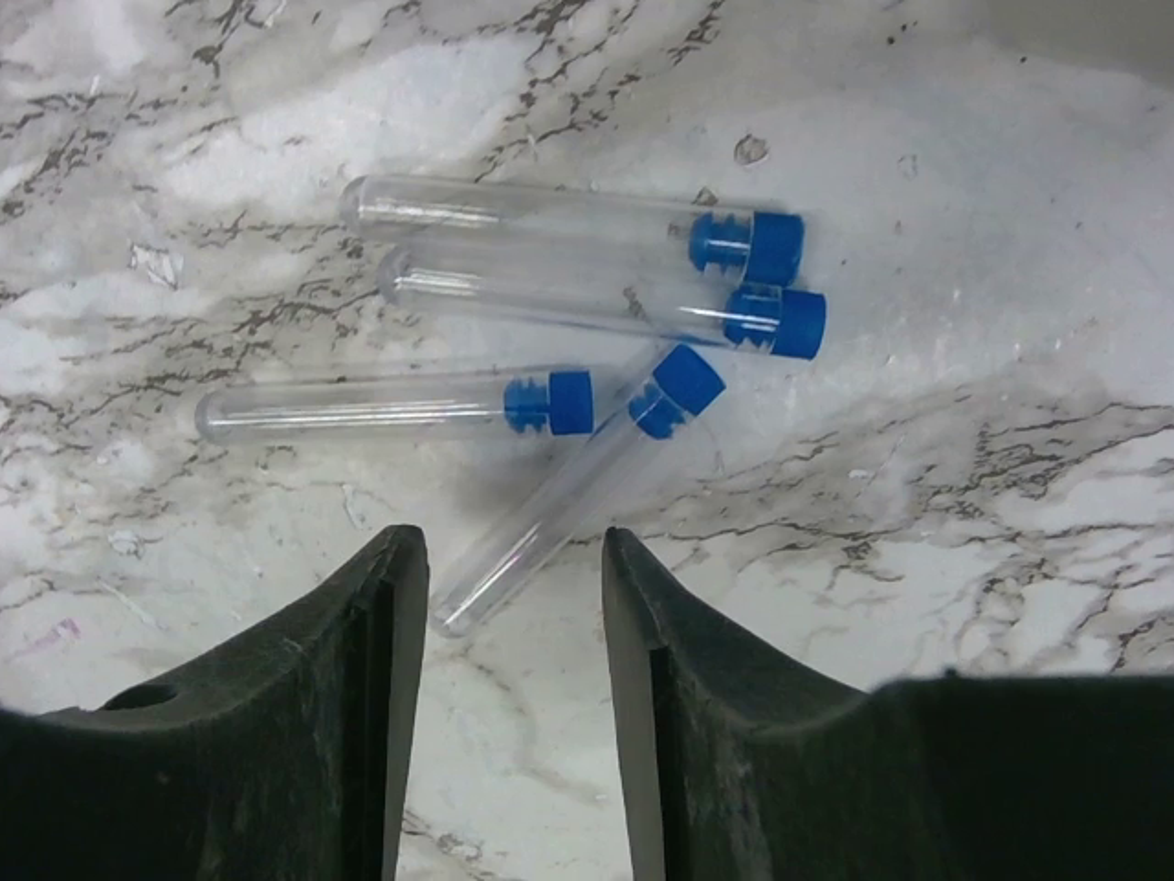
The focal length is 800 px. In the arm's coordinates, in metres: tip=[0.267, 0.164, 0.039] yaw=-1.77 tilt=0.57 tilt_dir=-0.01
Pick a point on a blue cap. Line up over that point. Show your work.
Blue cap: pixel (683, 386)
Spot straight below the gripper: (531, 494)
Error right in the picture ≈ 0.032 m
Error up in the picture ≈ 0.026 m
Picture right, in the arm's axes = (cos(yaw), sin(yaw)) = (cos(-1.77), sin(-1.77)) = (-0.198, -0.980)
Picture up, in the arm's axes = (-sin(yaw), cos(yaw)) = (0.980, -0.198)
Move = error right × picture right + error up × picture up = 0.032 × (-0.198, -0.980) + 0.026 × (0.980, -0.198) = (0.019, -0.037) m
New position = tip + move = (0.267, 0.164) + (0.019, -0.037) = (0.286, 0.127) m
Distance to move = √(0.019² + (-0.037)²) = 0.042 m
Lined up to begin with (within 0.02 m)? 0.042 ≥ 0.02, so no
